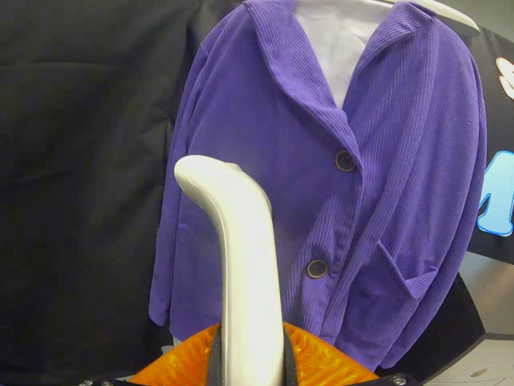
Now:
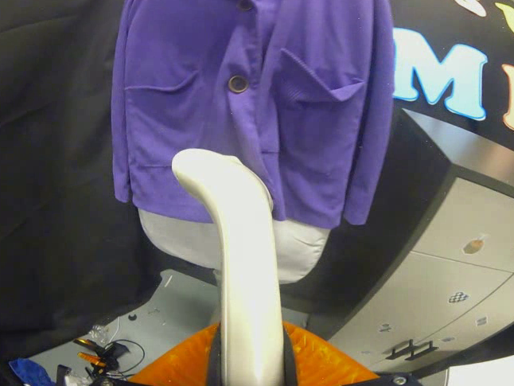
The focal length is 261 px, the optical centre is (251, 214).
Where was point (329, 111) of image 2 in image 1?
[399, 294]
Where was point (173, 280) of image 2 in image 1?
hidden
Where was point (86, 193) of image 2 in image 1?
[102, 268]
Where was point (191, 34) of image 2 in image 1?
[275, 183]
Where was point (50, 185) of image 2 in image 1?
[66, 255]
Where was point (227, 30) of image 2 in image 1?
[320, 192]
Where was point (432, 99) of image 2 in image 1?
hidden
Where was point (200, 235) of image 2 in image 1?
hidden
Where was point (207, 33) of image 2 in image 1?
[295, 188]
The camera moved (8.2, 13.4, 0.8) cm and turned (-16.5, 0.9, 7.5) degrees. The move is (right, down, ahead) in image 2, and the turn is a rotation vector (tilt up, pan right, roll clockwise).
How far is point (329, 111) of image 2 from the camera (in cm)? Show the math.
Same point in image 1: (399, 294)
Lens distortion: too large to triangulate
Depth: about 25.4 cm
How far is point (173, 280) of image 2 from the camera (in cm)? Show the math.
Same point in image 1: hidden, so can't triangulate
Depth: about 132.0 cm
